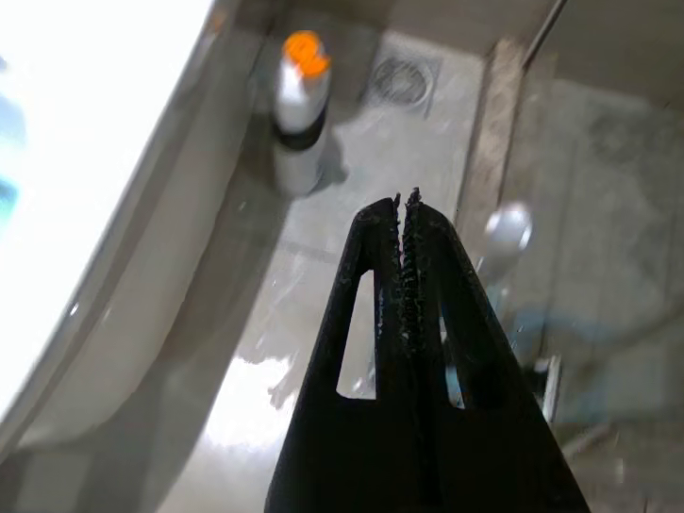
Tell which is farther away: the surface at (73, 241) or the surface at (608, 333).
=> surface at (608, 333)
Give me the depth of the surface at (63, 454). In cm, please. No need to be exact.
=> 69
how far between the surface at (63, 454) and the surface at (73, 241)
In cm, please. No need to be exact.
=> 44
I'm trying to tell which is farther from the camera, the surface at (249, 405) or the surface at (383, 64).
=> surface at (383, 64)
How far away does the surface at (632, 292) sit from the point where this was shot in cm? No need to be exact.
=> 80
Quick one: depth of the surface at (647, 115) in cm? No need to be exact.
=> 87
